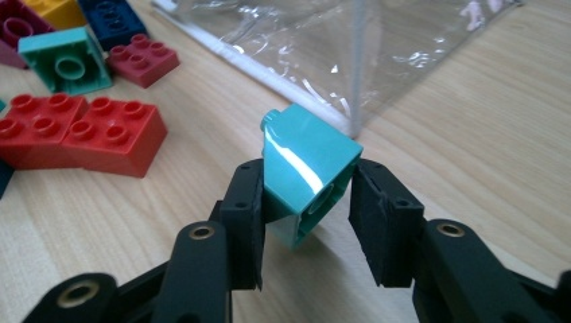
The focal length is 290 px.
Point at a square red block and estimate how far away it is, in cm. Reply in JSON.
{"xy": [113, 139], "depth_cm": 12.4}
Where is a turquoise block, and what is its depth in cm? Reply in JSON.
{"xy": [59, 54], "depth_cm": 15.8}
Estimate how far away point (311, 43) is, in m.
0.211
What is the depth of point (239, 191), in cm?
7.6
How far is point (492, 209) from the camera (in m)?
0.134
